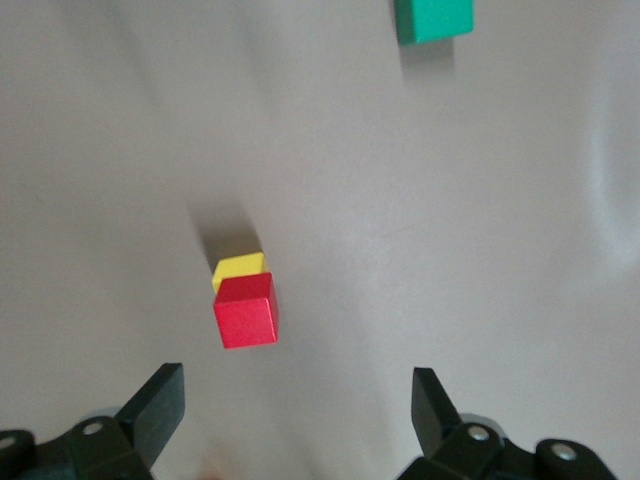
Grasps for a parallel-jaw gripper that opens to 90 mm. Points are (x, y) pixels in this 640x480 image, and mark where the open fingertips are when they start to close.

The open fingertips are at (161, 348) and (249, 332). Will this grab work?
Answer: No

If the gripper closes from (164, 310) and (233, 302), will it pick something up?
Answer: No

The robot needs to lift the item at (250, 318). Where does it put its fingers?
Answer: [[211, 310], [286, 299]]

